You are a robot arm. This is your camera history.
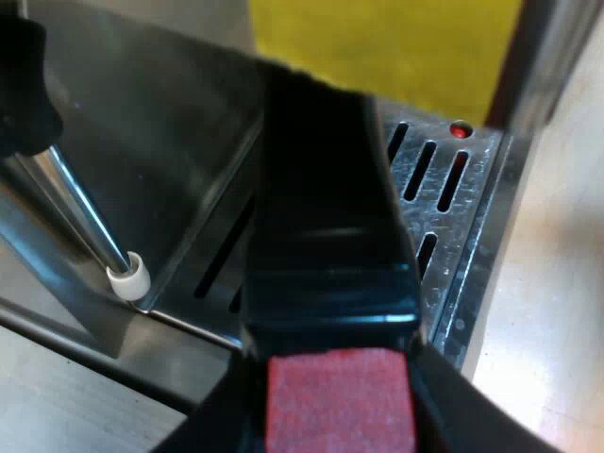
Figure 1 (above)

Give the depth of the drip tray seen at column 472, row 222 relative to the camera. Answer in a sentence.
From the viewpoint of this photo, the drip tray seen at column 472, row 222 is 0.251 meters away.
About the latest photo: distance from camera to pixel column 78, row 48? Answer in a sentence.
The distance from the camera to pixel column 78, row 48 is 0.152 meters.
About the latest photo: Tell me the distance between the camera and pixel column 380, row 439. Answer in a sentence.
The camera sees pixel column 380, row 439 at a depth of 0.077 meters.
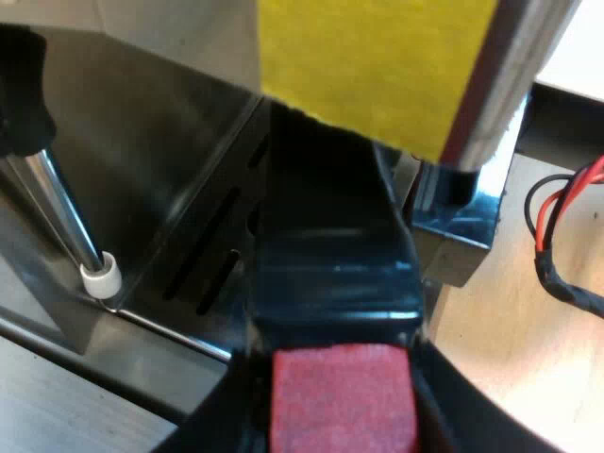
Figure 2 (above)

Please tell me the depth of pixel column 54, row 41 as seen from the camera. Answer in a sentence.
In this image, the depth of pixel column 54, row 41 is roughly 0.153 meters.
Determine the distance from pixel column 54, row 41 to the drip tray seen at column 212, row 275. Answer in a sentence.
The distance separating pixel column 54, row 41 and the drip tray seen at column 212, row 275 is roughly 0.121 meters.
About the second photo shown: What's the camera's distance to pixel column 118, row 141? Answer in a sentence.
The distance between the lens and pixel column 118, row 141 is 0.199 meters.
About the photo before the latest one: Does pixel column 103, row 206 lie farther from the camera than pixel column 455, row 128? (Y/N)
N.
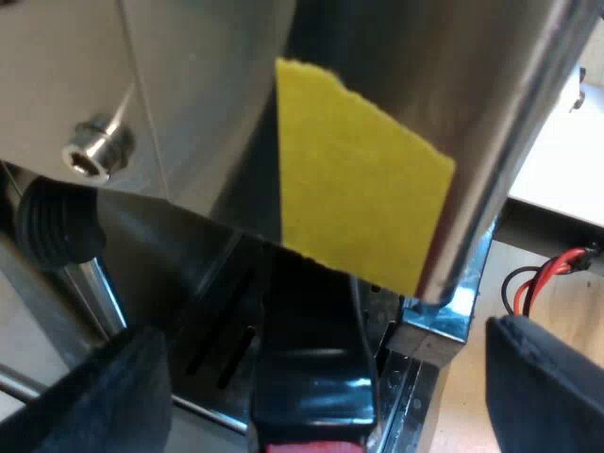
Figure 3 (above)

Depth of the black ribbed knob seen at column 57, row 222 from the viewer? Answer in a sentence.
From where the picture was taken, the black ribbed knob seen at column 57, row 222 is about 0.150 meters away.
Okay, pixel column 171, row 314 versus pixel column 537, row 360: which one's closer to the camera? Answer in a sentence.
Pixel column 171, row 314 and pixel column 537, row 360 differ in depth, and the closer of them is pixel column 537, row 360.
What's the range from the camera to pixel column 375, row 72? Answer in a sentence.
The photo places pixel column 375, row 72 at a depth of 0.070 meters.
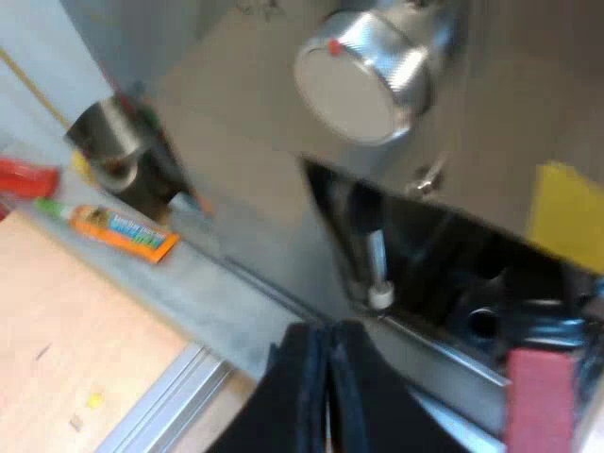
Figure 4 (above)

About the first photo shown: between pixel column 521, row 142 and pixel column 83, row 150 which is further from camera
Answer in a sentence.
Of pixel column 521, row 142 and pixel column 83, row 150, the one sitting further away is pixel column 521, row 142.
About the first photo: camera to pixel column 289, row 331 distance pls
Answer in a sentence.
From the lens, pixel column 289, row 331 is about 0.078 meters away.
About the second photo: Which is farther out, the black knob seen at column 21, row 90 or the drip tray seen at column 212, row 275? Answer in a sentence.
Looking at the black knob seen at column 21, row 90 and the drip tray seen at column 212, row 275, the one further back is the drip tray.
